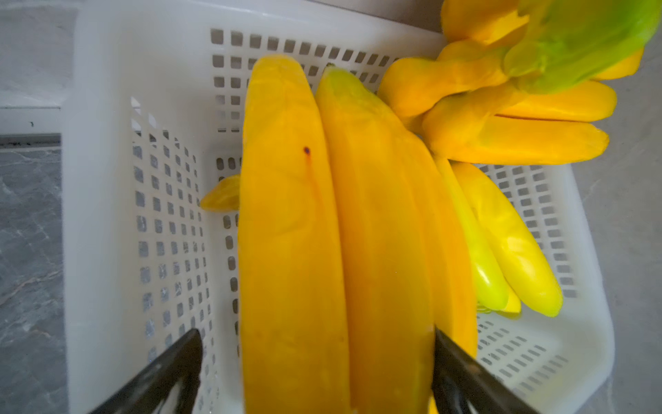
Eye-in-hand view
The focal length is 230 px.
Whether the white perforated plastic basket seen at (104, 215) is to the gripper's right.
no
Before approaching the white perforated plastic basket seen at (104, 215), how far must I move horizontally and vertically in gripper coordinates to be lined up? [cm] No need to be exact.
8 cm to the left, 5 cm up
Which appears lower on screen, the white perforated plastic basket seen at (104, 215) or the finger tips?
the finger tips
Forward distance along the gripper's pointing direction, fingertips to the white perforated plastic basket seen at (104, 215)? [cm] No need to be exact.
1 cm
